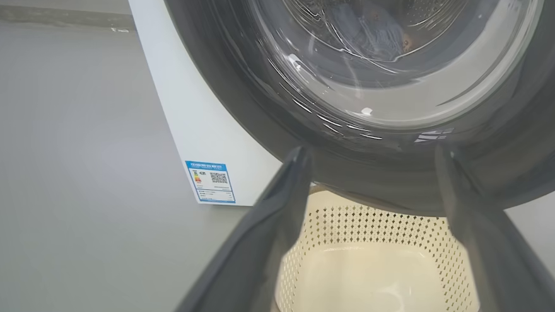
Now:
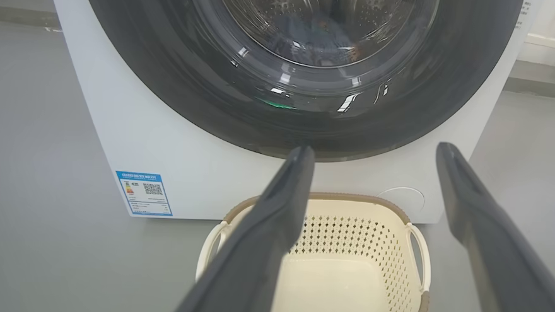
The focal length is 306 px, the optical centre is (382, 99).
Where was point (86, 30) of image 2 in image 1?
[158, 29]
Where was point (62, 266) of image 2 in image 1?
[139, 248]
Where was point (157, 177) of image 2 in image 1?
[223, 166]
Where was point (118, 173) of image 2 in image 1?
[187, 163]
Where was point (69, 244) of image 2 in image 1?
[145, 227]
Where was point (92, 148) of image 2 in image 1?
[160, 139]
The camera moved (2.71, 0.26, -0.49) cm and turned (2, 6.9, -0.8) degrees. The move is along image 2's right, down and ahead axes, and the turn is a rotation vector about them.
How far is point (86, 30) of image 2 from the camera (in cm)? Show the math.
Match in image 1: (158, 29)
Lens distortion: too large to triangulate
Depth ≈ 32.4 cm
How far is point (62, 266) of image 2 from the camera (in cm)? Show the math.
Match in image 1: (139, 248)
Lens distortion: too large to triangulate
Depth ≈ 43.2 cm
